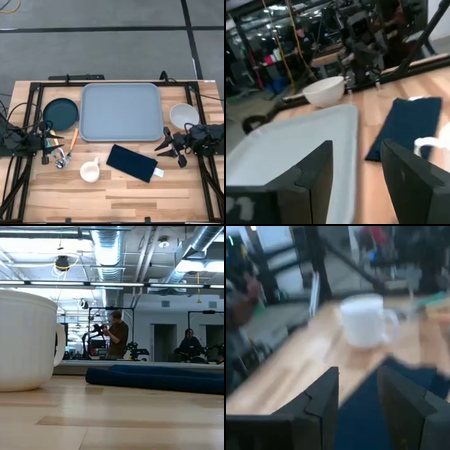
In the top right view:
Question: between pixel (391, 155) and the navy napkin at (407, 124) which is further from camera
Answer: the navy napkin at (407, 124)

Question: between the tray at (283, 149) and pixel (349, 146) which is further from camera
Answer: the tray at (283, 149)

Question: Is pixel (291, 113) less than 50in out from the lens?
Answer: yes

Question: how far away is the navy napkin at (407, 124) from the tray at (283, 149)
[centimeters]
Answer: approx. 31.0cm

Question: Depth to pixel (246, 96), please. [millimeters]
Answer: approx. 4495mm

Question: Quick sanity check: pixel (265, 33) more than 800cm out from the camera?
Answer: no

